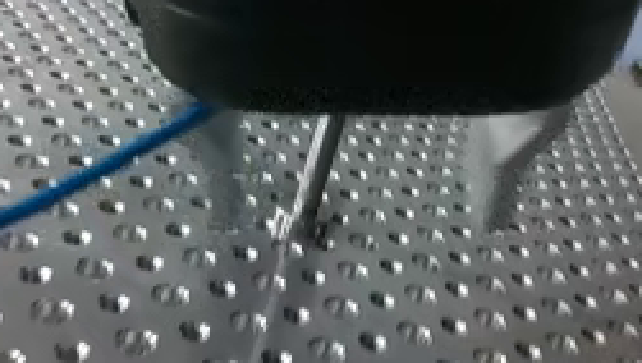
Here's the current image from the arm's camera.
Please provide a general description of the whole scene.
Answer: A grey metallic surface covered with a regular pattern of small round holes or dimples fills most of the view. A dark, rounded object extends across the top, with two pale, translucent finger-like shapes below it and a thin metal post between them. A blue cord enters from the left side.
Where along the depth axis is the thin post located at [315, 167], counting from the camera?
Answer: 23.0 cm.
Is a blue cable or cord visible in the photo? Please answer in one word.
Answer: Yes
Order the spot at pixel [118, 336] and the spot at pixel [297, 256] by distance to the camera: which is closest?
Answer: The spot at pixel [118, 336].
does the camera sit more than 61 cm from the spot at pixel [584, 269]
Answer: No.
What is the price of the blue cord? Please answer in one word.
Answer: Unknown
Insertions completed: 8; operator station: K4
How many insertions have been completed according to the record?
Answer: 8 insertions
